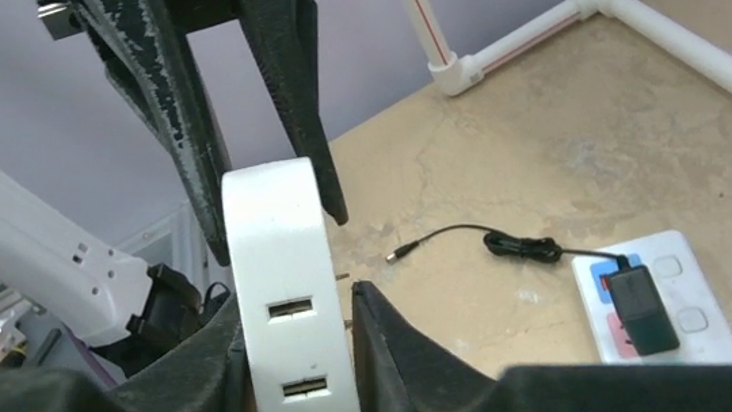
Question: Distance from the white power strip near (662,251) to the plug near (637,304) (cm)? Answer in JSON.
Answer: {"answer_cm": 8.6}

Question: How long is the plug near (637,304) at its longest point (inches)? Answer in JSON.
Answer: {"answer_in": 2.2}

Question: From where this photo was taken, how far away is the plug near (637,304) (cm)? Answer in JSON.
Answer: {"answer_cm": 34.8}

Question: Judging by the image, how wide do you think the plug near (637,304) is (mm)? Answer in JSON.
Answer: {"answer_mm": 25}

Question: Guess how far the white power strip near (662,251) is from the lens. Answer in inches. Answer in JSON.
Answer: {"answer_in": 16.3}

